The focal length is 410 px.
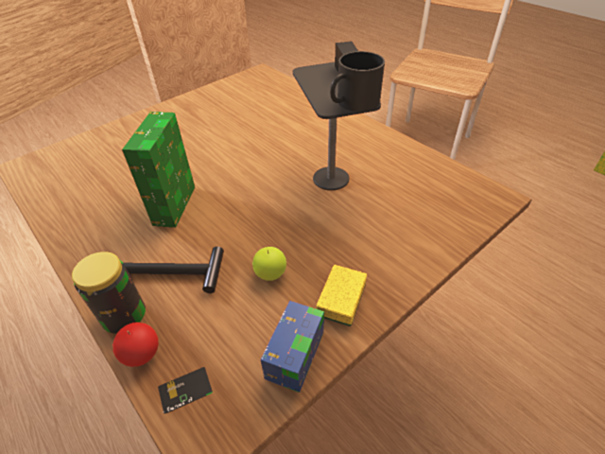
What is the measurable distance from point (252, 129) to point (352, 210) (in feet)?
1.579

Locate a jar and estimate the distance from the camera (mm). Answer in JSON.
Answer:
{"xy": [108, 291], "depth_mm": 722}

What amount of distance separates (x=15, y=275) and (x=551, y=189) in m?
2.620

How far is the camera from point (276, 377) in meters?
0.713

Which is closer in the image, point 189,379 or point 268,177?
point 189,379

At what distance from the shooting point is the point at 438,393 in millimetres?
1418

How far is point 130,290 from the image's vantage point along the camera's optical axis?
2.536ft

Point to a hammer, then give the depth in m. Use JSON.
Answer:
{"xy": [184, 269], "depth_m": 0.893}

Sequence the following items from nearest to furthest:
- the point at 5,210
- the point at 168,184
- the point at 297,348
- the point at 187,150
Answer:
1. the point at 297,348
2. the point at 168,184
3. the point at 187,150
4. the point at 5,210

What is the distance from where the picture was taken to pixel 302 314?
2.446 feet

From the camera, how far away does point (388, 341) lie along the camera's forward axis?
156.0 cm

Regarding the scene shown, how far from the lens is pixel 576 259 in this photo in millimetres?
1815

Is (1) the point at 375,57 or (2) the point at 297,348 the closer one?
(2) the point at 297,348

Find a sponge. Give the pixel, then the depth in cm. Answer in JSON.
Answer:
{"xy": [342, 294], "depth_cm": 82.0}

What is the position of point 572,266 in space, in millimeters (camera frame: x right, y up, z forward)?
(1170, -170, 1790)

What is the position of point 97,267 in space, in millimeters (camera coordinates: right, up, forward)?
(-364, -71, 734)

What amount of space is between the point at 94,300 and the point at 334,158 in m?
0.644

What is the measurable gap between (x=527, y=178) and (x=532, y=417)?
131.6cm

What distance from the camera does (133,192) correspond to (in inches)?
43.87

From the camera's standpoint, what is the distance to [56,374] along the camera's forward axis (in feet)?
4.934

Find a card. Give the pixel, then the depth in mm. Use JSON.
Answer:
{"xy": [184, 390], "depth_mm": 728}
